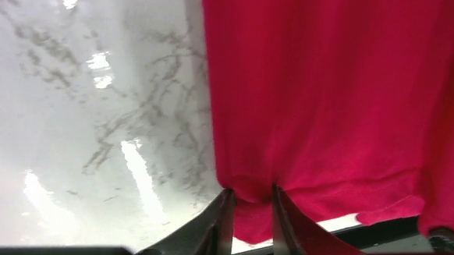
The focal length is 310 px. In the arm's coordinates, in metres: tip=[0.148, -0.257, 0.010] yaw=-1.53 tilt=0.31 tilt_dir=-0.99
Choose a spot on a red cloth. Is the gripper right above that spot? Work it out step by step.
Red cloth: pixel (354, 77)
Going straight down, the gripper lands at: (250, 195)
Offset right in the picture ≈ 0.043 m
Offset up in the picture ≈ 0.056 m
Picture right, in the arm's axes = (cos(yaw), sin(yaw)) = (cos(-1.53), sin(-1.53)) = (0.041, -0.999)
Picture up, in the arm's axes = (-sin(yaw), cos(yaw)) = (0.999, 0.041)
Move = offset right × picture right + offset up × picture up = 0.043 × (0.041, -0.999) + 0.056 × (0.999, 0.041) = (0.058, -0.041) m
Goal = tip + move = (0.148, -0.257) + (0.058, -0.041) = (0.206, -0.298) m
Distance to move = √(0.058² + (-0.041)²) = 0.071 m
Lined up (within 0.02 m)? 0.071 ≥ 0.02, so no
